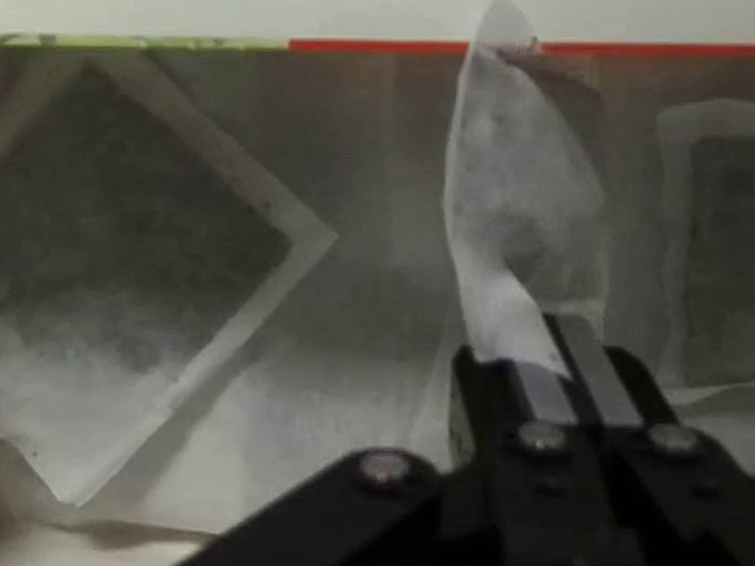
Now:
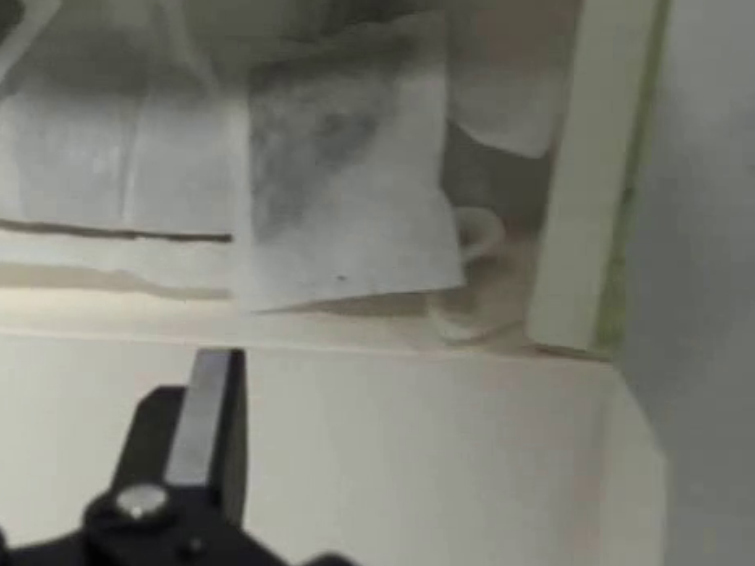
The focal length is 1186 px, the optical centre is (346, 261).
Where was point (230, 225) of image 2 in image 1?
hidden
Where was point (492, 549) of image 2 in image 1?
out of view
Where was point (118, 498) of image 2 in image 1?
on the gripper
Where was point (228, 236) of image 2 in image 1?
hidden
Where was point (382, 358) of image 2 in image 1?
out of view
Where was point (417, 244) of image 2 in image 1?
out of view
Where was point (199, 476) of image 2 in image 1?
on the gripper
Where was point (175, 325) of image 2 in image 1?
out of view
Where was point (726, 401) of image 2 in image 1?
out of view
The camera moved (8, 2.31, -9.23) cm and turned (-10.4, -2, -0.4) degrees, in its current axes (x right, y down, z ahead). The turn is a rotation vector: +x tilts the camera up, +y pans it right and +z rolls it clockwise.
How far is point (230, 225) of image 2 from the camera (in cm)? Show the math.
Same point in image 1: hidden, so can't triangulate
Depth ≈ 33.3 cm
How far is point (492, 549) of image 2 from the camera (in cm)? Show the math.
Same point in image 1: out of view, so can't triangulate
Depth ≈ 30.8 cm
